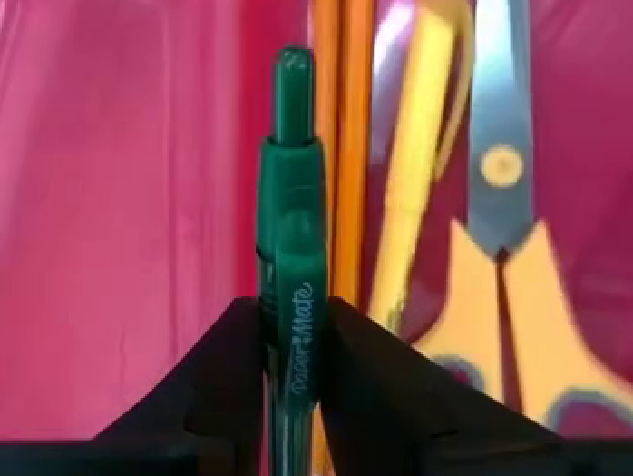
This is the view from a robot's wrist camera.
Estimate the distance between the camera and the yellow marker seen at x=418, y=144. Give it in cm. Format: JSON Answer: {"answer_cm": 16.4}
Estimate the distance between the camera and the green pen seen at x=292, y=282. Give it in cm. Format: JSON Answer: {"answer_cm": 8.7}
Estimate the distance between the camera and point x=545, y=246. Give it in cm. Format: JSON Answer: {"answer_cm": 16.4}
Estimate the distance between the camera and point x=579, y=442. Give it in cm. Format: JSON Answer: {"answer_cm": 3.9}
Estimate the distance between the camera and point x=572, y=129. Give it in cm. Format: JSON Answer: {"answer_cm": 16.2}
